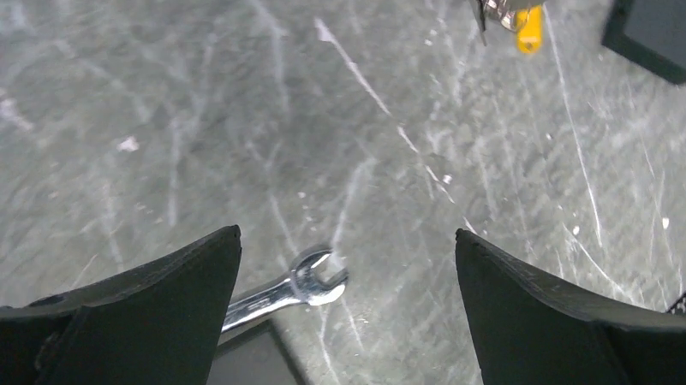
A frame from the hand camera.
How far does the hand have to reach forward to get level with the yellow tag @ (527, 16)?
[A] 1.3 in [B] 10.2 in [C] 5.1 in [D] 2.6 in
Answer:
B
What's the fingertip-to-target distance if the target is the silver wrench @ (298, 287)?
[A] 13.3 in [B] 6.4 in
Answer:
B
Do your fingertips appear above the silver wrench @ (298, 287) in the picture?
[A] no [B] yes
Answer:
B
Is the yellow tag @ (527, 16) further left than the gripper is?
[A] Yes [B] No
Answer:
B
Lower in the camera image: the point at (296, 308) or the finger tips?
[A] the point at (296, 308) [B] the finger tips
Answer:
A
